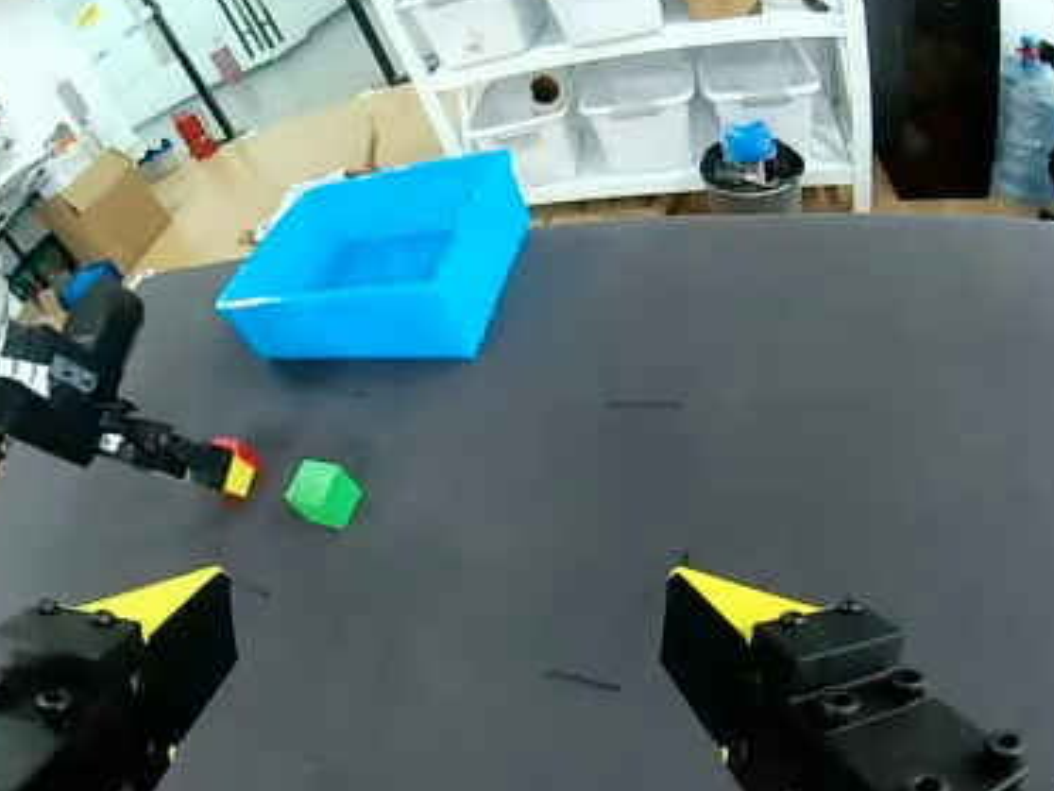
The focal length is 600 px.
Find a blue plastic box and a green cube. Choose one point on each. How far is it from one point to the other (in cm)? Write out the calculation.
Blue plastic box: pixel (383, 267), depth ≈ 54.0 cm
Green cube: pixel (321, 489), depth ≈ 34.8 cm
Offset in the image plane ≈ 16.5 cm
Depth offset = 54.0 − 34.8 = 19.2 cm
Distance = √(offset in the image plane² + depth offset²) = √(16.5² + 19.2²) = 25.3 cm
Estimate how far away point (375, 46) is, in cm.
332.4
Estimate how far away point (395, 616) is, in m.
0.30
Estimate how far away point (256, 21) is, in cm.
333.7
